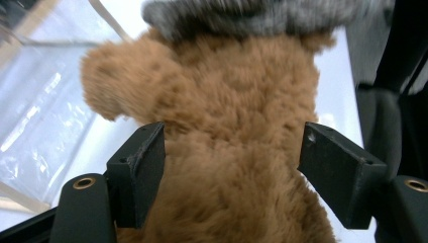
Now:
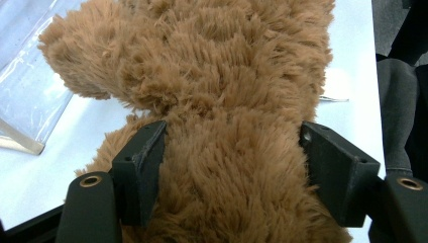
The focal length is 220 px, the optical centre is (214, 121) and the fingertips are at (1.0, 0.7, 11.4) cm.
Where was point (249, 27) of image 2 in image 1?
[228, 120]
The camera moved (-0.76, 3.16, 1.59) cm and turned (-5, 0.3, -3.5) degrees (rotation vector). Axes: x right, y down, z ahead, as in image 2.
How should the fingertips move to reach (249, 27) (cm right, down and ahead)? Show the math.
In image 1: (228, 120)
Lens distortion: small
Corrected for the turn = (228, 120) rotated by (5, -0.3, 3.5) degrees = (228, 102)
Disparity in y = 102 − 27 = 75 px
Pixels from centre = 102 − 121 = -19 px
Depth = (focal length × move down − pixels from centre × move ahead) / disparity = (220 × 3.16 − (-19) × 1.59) / 75 = (695.2 − (-30.21)) / 75 = 725.41 / 75 = 9.7 cm
Right of the camera = (x − centre x) × depth / focal length = (249 − 214) × 9.7 / 220 = 1.5 cm
Down from the camera = (y − centre y) × depth / focal length = (27 − 121) × 9.7 / 220 = -4.1 cm
Offset = (right, down, depth) − fingertips = (1.5, -4.1, 9.7) − (1.0, 0.7, 11.4) = (0.5, -4.8, -1.7) cm
Between the fingers? no
